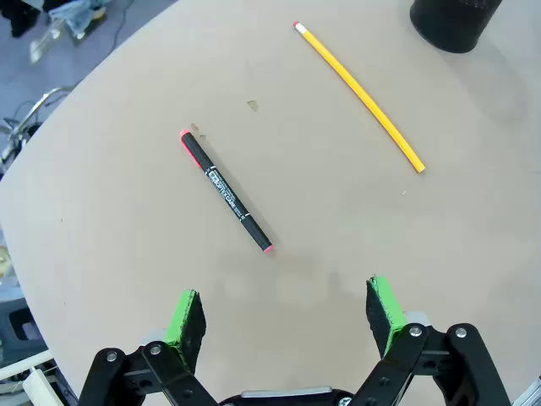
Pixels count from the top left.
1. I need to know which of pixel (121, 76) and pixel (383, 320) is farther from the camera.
Pixel (121, 76).
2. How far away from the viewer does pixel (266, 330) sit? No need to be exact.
0.25 metres.
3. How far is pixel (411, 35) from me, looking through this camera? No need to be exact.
0.25 metres.
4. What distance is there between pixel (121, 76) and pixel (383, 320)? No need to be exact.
0.35 metres.
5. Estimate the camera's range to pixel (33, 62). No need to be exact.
1.61 metres.
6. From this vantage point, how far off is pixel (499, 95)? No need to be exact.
0.23 metres.
